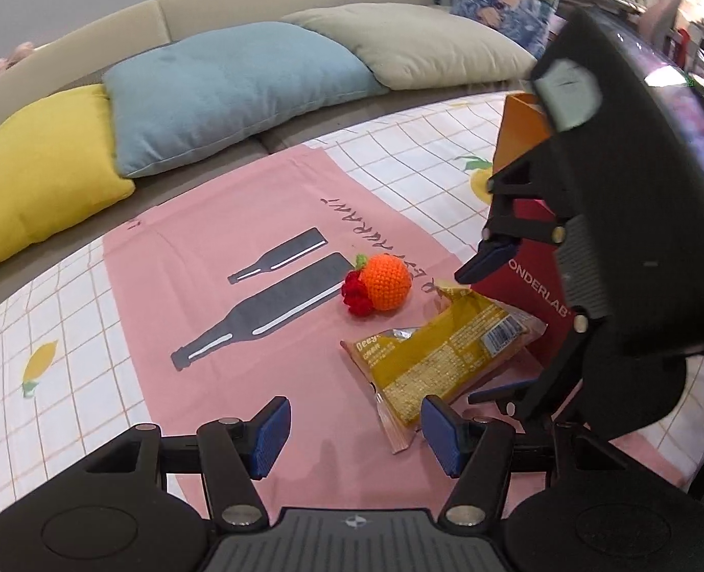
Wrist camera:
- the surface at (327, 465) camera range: 0.229 m
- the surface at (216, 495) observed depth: 0.063 m
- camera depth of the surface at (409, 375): 0.236 m
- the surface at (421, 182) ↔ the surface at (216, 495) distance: 0.417 m
